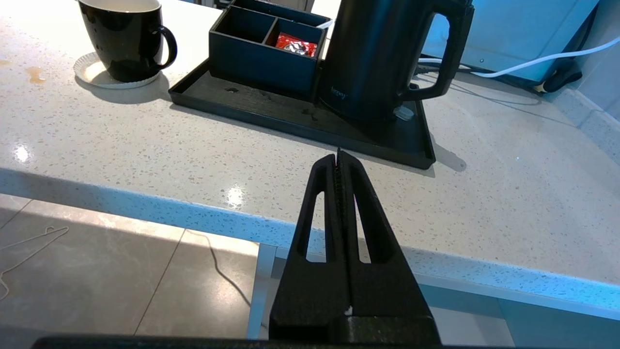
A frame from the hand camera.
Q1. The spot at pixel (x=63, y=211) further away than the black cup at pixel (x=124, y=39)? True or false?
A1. true

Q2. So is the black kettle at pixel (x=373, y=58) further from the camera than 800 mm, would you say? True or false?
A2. false

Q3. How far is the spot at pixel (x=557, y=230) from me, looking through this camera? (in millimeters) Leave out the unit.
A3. 354

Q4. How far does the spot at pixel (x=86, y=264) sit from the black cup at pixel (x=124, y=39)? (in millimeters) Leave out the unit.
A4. 1013

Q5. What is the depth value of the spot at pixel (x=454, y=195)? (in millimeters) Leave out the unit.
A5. 364

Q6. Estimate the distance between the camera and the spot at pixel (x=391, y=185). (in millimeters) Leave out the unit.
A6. 356

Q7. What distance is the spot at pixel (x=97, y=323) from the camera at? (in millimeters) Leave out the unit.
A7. 952

